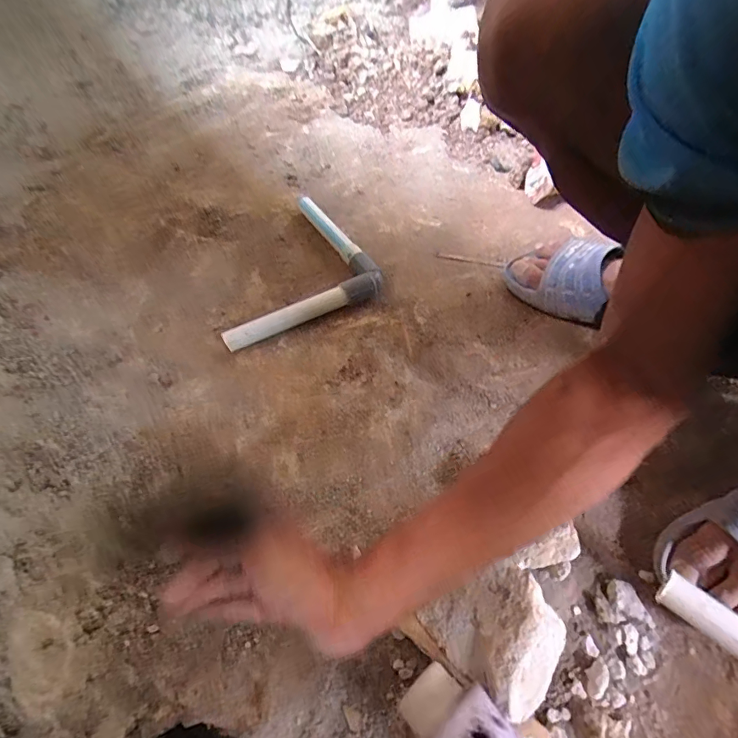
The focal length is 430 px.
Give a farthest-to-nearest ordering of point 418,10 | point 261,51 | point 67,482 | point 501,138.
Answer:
point 418,10 → point 261,51 → point 501,138 → point 67,482

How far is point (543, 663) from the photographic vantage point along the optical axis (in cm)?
30.6

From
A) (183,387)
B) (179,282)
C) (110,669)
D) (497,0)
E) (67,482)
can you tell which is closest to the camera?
(497,0)

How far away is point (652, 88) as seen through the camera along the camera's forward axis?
0.631 ft

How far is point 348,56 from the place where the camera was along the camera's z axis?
100.7 centimetres

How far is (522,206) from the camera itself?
2.381 ft

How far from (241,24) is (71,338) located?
0.933 metres

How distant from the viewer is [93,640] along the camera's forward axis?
32.4 centimetres

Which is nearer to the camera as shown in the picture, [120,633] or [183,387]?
[120,633]

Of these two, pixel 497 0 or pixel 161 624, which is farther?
pixel 161 624

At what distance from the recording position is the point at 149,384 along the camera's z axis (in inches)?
20.45

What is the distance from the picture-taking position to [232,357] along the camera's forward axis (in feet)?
1.776

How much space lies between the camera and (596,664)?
334mm

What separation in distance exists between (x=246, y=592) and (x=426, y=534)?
0.158 meters

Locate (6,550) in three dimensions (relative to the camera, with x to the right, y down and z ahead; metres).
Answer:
(-0.286, 0.144, 0.338)

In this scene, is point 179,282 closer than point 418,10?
Yes

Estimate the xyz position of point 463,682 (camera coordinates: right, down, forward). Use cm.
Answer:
(7.1, 23.6, 32.2)

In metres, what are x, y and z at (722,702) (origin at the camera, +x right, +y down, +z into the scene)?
(0.264, 0.249, 0.319)

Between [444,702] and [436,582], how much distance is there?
0.274 ft

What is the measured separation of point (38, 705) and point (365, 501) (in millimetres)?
273

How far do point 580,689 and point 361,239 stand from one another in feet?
1.962

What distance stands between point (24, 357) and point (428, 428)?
0.500 m

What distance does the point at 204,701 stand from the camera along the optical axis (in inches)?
12.61
